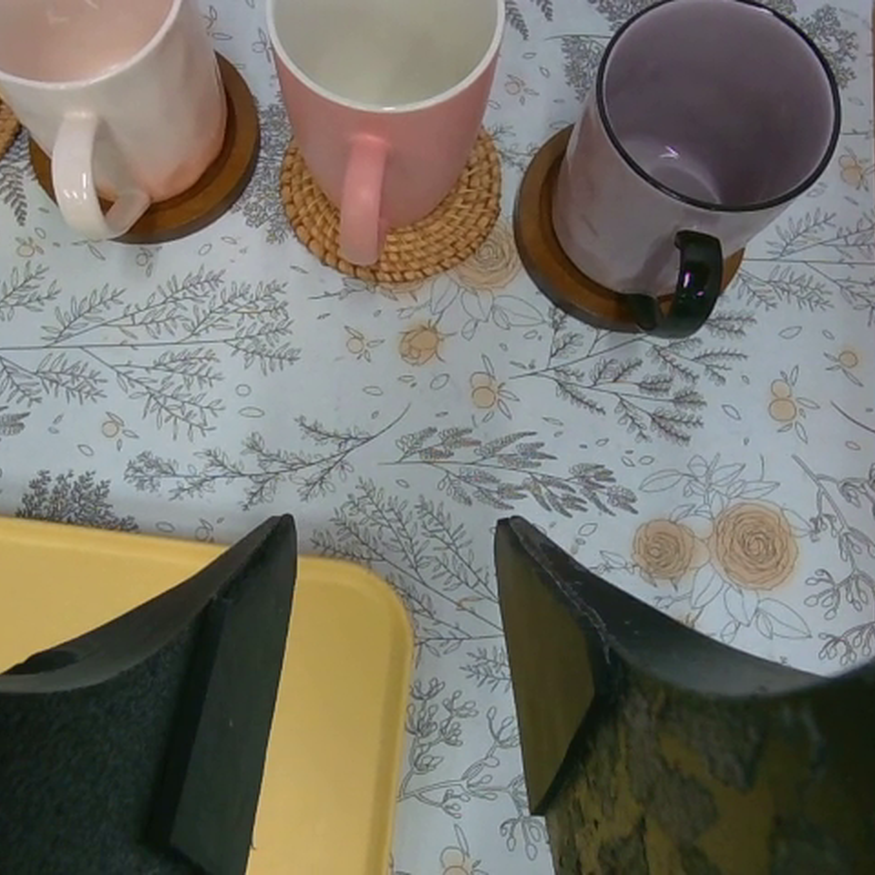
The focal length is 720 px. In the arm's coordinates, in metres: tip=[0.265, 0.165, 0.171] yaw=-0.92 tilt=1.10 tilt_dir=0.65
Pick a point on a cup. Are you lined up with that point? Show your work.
Cup: pixel (385, 81)
Going straight down, the gripper lands at: (399, 572)
Gap right in the picture ≈ -0.005 m
Gap up in the picture ≈ 0.206 m
Picture right, in the arm's axes = (cos(yaw), sin(yaw)) = (cos(-0.92), sin(-0.92)) = (0.606, -0.796)
Picture up, in the arm's axes = (-sin(yaw), cos(yaw)) = (0.796, 0.606)
Move = gap right × picture right + gap up × picture up = -0.005 × (0.606, -0.796) + 0.206 × (0.796, 0.606) = (0.161, 0.129) m
Target = tip + move = (0.265, 0.165) + (0.161, 0.129) = (0.426, 0.294) m
Distance to move = √(0.161² + 0.129²) = 0.206 m
Lined up (within 0.02 m)? 0.206 ≥ 0.02, so no
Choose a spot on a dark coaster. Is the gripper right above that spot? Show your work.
Dark coaster: pixel (170, 219)
Going straight down, the gripper lands at: (399, 572)
Gap right in the picture ≈ -0.105 m
Gap up in the picture ≈ 0.161 m
Picture right, in the arm's axes = (cos(yaw), sin(yaw)) = (cos(-0.92), sin(-0.92)) = (0.606, -0.796)
Picture up, in the arm's axes = (-sin(yaw), cos(yaw)) = (0.796, 0.606)
Move = gap right × picture right + gap up × picture up = -0.105 × (0.606, -0.796) + 0.161 × (0.796, 0.606) = (0.065, 0.181) m
Target = tip + move = (0.265, 0.165) + (0.065, 0.181) = (0.330, 0.346) m
Distance to move = √(0.065² + 0.181²) = 0.192 m
Lined up (within 0.02 m)? 0.192 ≥ 0.02, so no
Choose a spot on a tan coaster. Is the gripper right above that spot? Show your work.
Tan coaster: pixel (422, 250)
Going straight down, the gripper lands at: (399, 572)
Gap right in the picture ≈ 0.011 m
Gap up in the picture ≈ 0.148 m
Picture right, in the arm's axes = (cos(yaw), sin(yaw)) = (cos(-0.92), sin(-0.92)) = (0.606, -0.796)
Picture up, in the arm's axes = (-sin(yaw), cos(yaw)) = (0.796, 0.606)
Move = gap right × picture right + gap up × picture up = 0.011 × (0.606, -0.796) + 0.148 × (0.796, 0.606) = (0.124, 0.081) m
Target = tip + move = (0.265, 0.165) + (0.124, 0.081) = (0.389, 0.246) m
Distance to move = √(0.124² + 0.081²) = 0.148 m
Lined up (within 0.02 m)? 0.148 ≥ 0.02, so no
